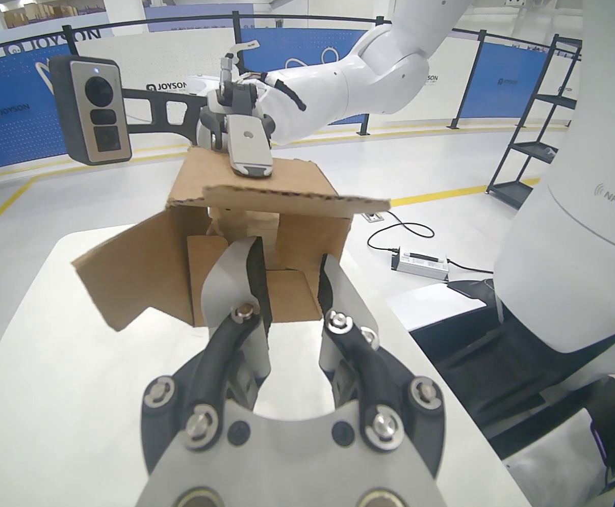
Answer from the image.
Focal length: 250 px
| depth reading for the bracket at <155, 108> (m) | 0.20 |
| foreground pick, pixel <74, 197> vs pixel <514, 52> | pixel <74, 197> |
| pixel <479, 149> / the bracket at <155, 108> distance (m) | 3.64 |
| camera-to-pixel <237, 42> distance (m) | 2.21 |
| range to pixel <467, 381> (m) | 0.60 |
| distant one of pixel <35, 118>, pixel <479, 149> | pixel <479, 149> |
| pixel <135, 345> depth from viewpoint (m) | 0.32 |
